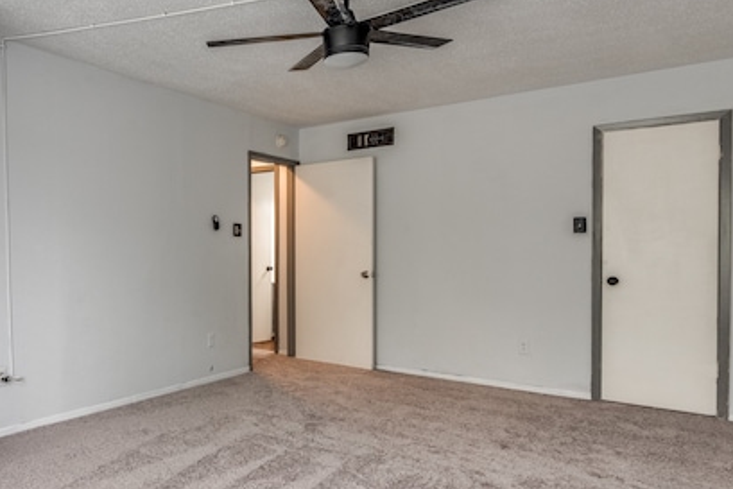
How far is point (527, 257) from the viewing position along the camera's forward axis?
4674 millimetres

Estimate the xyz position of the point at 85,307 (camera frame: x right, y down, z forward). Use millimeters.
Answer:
(-1992, 445, 3702)

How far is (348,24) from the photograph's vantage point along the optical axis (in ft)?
8.31

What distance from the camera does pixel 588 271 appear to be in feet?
14.6

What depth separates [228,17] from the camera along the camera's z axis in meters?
3.01

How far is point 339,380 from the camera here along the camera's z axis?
15.9 ft

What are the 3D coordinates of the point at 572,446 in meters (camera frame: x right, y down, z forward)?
(1.21, 1.21, 3.38)

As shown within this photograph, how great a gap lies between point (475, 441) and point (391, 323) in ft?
6.54

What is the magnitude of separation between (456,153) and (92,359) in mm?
3423

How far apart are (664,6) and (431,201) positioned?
2.39 metres

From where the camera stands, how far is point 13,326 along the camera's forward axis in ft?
10.7

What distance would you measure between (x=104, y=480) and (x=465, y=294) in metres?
3.25

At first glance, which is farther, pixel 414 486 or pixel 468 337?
pixel 468 337

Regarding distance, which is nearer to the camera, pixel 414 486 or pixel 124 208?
pixel 414 486

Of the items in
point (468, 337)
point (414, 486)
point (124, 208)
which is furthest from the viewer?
point (468, 337)

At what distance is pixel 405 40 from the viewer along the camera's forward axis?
2692 mm

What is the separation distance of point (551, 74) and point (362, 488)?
3.21 meters

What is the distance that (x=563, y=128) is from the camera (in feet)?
14.9

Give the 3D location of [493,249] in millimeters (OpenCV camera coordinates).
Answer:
(1064, 51, 4812)

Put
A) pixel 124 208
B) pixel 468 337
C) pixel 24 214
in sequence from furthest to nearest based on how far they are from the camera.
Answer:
pixel 468 337 → pixel 124 208 → pixel 24 214

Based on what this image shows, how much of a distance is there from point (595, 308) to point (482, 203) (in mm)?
1229

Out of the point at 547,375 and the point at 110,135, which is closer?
the point at 110,135

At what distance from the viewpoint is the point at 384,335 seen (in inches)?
210
